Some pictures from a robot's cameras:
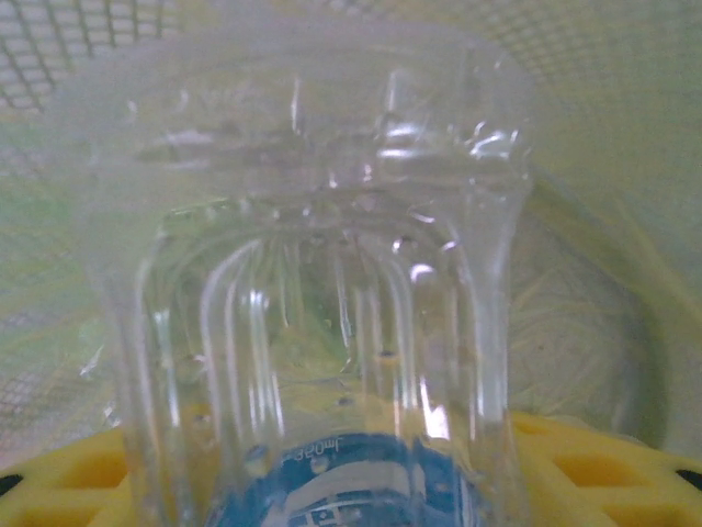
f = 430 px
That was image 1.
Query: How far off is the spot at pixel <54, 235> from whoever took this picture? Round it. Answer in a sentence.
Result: The z-distance from the camera to the spot at pixel <54, 235> is 21 cm.
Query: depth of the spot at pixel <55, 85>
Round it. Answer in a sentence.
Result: From the lens, the spot at pixel <55, 85> is about 20 cm away.
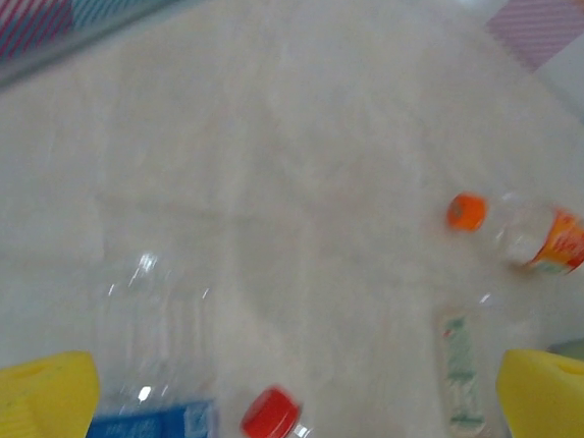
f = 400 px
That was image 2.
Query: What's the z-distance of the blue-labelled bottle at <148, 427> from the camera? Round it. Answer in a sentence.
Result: The distance from the camera to the blue-labelled bottle at <148, 427> is 21 cm.
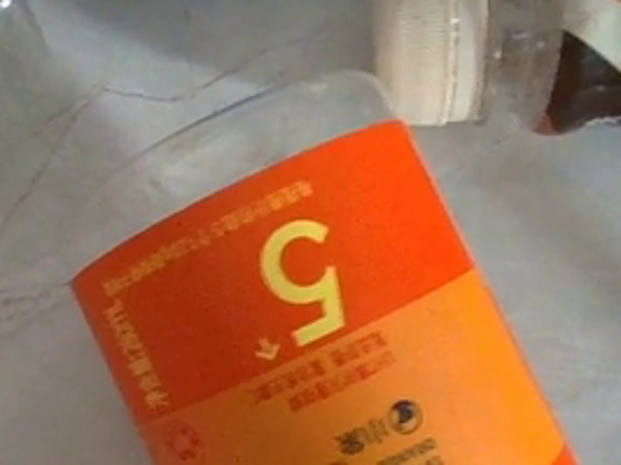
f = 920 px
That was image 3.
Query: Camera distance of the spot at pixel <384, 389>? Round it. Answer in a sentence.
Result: The z-distance from the camera to the spot at pixel <384, 389> is 12 cm.
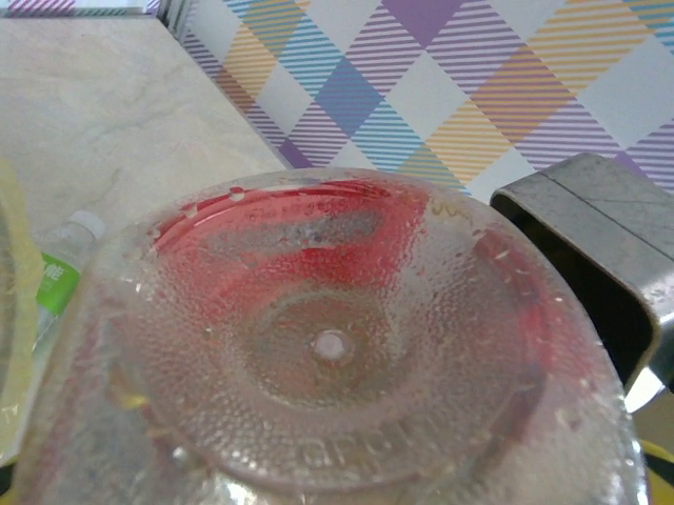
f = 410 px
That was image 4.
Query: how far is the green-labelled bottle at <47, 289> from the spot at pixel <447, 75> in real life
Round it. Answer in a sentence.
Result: A string stretched from the spot at pixel <447, 75> to the green-labelled bottle at <47, 289> would measure 52 cm.
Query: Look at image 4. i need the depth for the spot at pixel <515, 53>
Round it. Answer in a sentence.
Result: The z-distance from the camera to the spot at pixel <515, 53> is 50 cm.
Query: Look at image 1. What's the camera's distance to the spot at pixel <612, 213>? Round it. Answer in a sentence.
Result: From where the picture was taken, the spot at pixel <612, 213> is about 17 cm away.
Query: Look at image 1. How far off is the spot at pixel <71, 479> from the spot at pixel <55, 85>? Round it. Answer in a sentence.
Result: The segment joining the spot at pixel <55, 85> and the spot at pixel <71, 479> has a length of 20 cm.
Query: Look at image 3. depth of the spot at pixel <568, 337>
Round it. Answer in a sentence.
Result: Relative to the camera, the spot at pixel <568, 337> sits at a depth of 19 cm.
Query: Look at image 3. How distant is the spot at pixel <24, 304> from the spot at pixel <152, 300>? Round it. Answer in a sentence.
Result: Measured point to point, the spot at pixel <152, 300> and the spot at pixel <24, 304> are 6 cm apart.
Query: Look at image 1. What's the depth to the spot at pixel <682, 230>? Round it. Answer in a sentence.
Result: From the lens, the spot at pixel <682, 230> is about 17 cm away.
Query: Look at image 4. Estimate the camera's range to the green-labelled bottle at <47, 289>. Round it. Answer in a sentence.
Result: The camera is separated from the green-labelled bottle at <47, 289> by 33 cm.
